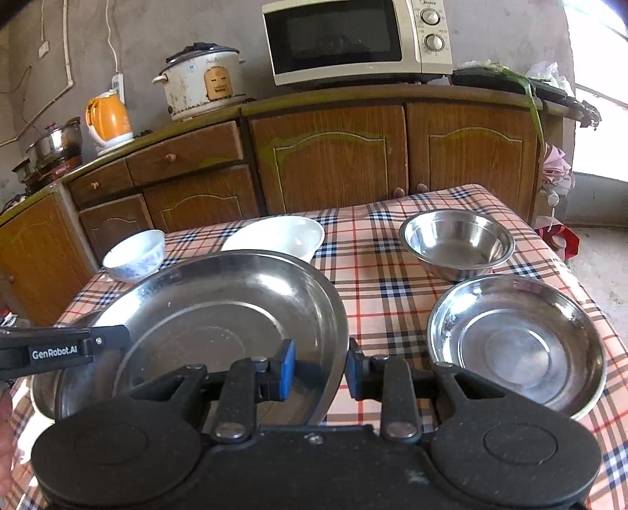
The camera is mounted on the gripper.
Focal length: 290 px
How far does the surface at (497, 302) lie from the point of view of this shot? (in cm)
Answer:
30.3 cm
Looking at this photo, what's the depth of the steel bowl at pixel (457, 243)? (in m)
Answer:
0.411 m
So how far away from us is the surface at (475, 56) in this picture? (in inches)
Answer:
30.8 in
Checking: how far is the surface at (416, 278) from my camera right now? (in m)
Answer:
0.387 m
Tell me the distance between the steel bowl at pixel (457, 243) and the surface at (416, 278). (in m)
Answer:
0.097 m
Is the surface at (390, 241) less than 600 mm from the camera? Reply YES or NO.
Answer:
YES
